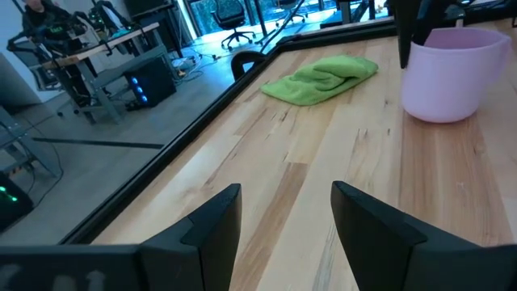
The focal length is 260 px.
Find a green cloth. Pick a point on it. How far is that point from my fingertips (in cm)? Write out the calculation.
Where the fingertips would meet: pixel (285, 193), depth ≈ 11.0 cm
Green cloth: pixel (327, 77), depth ≈ 43.4 cm
Forward = object depth - fingertip depth = 43.4 - 11.0 = 32.4 cm
Right of the fingertips ≈ 10.0 cm
Down from the fingertips ≈ -13.7 cm
Straight-line distance = √(forward² + right² + down²) = √(32.4² + 10.0² + (-13.7)²) = 36.6 cm
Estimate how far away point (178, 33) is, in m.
4.740
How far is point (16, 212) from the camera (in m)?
2.035
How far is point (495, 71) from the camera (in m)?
0.267
